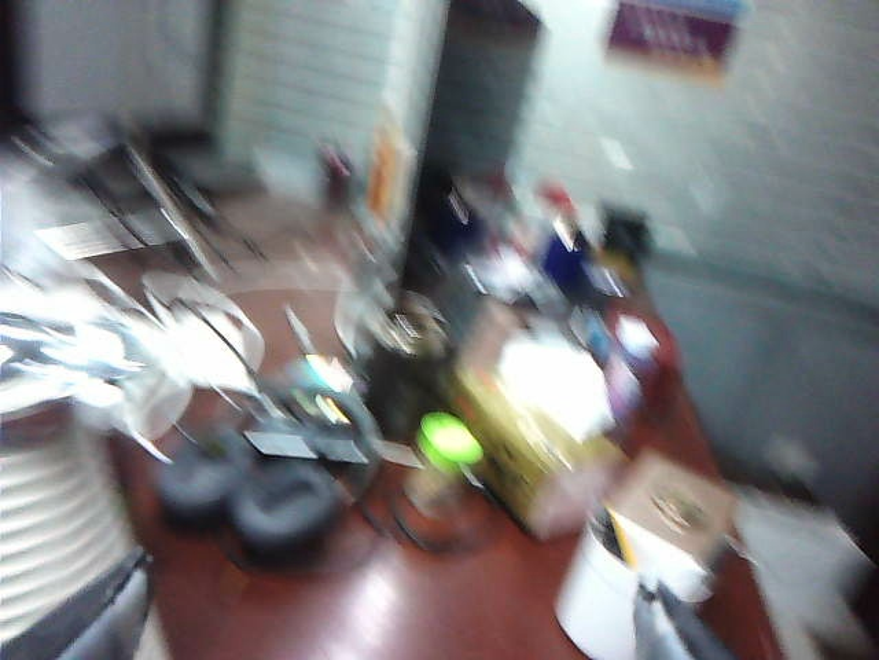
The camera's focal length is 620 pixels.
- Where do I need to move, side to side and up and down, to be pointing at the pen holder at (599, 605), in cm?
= right: 11.8 / down: 33.0
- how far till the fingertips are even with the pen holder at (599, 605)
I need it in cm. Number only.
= 24.9
